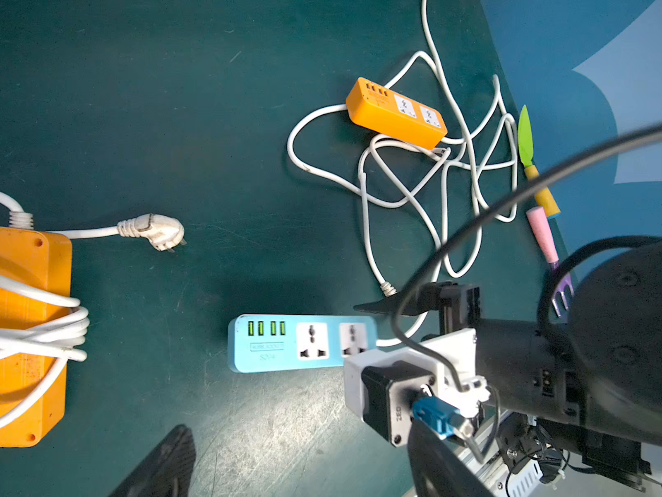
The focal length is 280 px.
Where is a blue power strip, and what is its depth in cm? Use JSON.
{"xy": [274, 342], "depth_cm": 26.4}
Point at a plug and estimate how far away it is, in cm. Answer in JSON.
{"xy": [158, 228], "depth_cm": 26.2}
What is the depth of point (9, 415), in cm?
19.2
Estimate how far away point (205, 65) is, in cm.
33.3
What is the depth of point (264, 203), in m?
0.341
